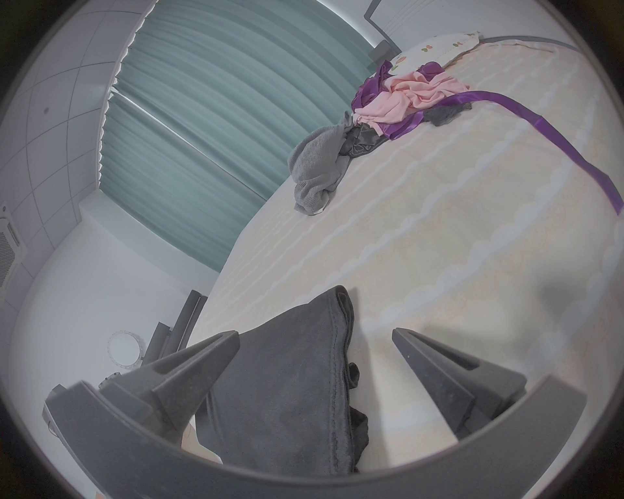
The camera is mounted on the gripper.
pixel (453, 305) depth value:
9.1 centimeters
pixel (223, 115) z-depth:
111.3 centimeters
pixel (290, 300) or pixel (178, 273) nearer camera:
Pixel (290, 300)
